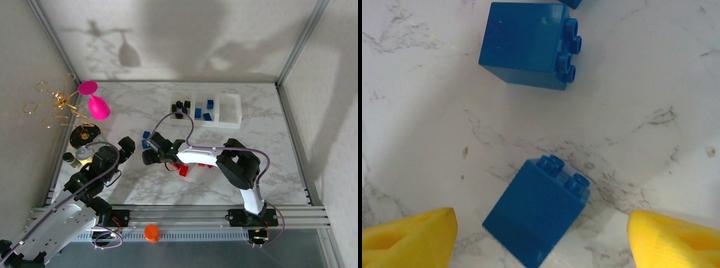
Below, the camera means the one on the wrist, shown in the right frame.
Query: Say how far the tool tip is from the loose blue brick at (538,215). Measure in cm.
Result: 0.3 centimetres.
